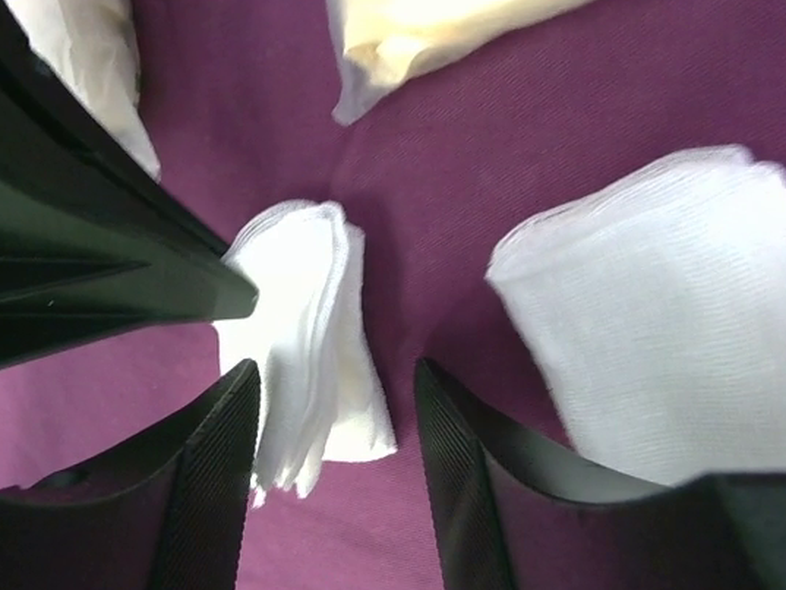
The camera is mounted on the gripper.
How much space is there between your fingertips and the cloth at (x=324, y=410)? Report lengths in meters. 0.013 m
